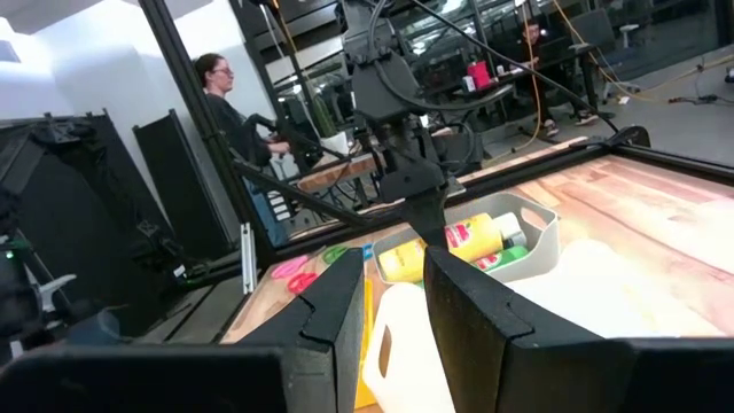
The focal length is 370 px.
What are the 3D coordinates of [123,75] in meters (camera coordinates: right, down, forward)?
(-1.736, -0.950, 2.665)

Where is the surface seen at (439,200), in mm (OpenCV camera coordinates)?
(79, -7, 393)

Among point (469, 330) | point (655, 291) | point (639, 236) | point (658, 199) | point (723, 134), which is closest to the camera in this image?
point (469, 330)

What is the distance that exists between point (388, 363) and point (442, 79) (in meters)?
3.721

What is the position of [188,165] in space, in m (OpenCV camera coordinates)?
(-1.117, -0.264, 2.367)

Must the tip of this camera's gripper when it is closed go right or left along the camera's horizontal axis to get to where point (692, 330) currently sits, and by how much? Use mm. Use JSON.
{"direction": "right", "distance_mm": 247}

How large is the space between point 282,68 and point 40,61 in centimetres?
164.9

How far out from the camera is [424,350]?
29.7 centimetres

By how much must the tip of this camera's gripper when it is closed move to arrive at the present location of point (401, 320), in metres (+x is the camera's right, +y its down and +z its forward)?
(0.022, 0.080, 0.217)

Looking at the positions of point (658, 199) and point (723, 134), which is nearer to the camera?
point (658, 199)

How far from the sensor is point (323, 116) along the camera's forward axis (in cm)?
253.5

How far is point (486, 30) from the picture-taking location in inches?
137.93

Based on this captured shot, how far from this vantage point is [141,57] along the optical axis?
267.0cm

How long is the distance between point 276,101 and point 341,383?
2924mm

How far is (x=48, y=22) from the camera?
2548mm

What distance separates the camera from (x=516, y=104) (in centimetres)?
378.9

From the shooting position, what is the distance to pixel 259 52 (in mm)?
2781

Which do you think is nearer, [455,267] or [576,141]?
[455,267]

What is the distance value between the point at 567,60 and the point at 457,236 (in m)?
3.900

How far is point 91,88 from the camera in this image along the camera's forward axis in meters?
2.649

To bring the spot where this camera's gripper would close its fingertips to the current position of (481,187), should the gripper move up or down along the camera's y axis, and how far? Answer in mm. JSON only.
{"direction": "up", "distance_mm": 58}

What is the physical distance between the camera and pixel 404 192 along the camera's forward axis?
1.160 ft

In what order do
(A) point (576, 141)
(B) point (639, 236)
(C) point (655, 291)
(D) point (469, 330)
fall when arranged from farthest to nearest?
(A) point (576, 141) → (B) point (639, 236) → (C) point (655, 291) → (D) point (469, 330)

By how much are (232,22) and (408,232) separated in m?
2.763

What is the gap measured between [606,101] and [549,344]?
4590 mm

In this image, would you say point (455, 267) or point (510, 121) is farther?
point (510, 121)

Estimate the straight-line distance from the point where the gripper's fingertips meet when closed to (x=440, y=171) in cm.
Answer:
25.3
